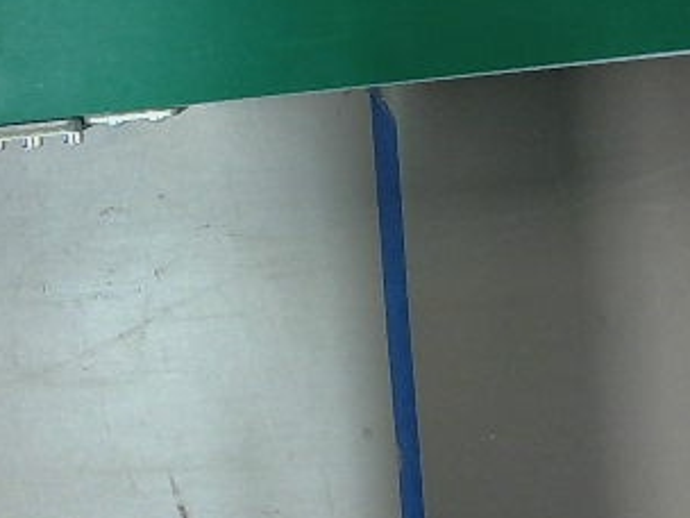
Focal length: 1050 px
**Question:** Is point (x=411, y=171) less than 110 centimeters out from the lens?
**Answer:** Yep.

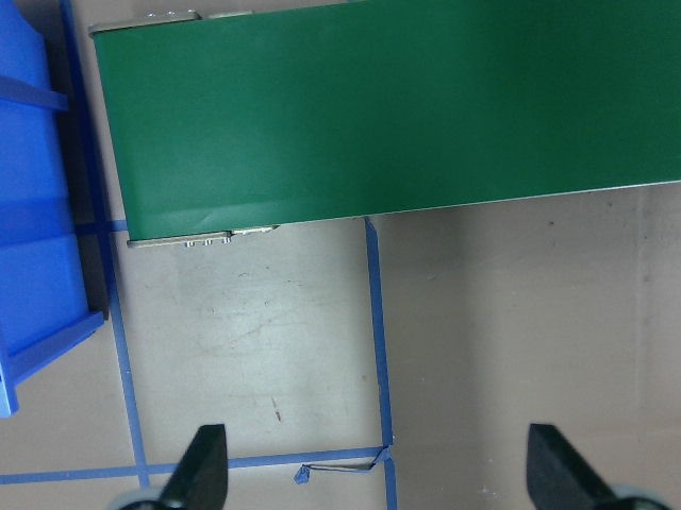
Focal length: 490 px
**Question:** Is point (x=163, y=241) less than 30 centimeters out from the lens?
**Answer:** Nope.

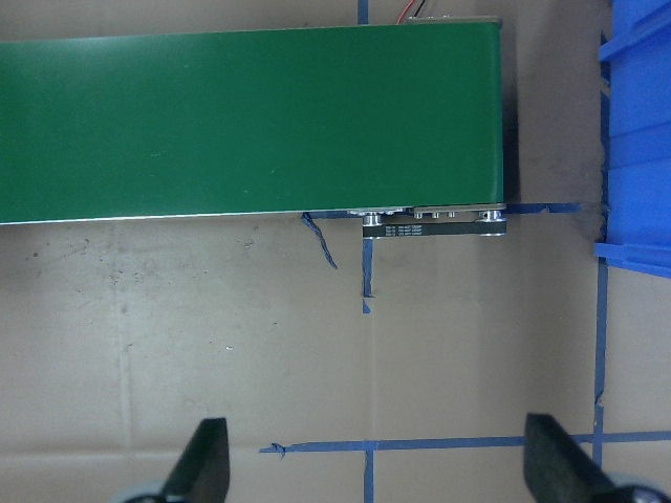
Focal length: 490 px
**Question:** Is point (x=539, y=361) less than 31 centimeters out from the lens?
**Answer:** Nope.

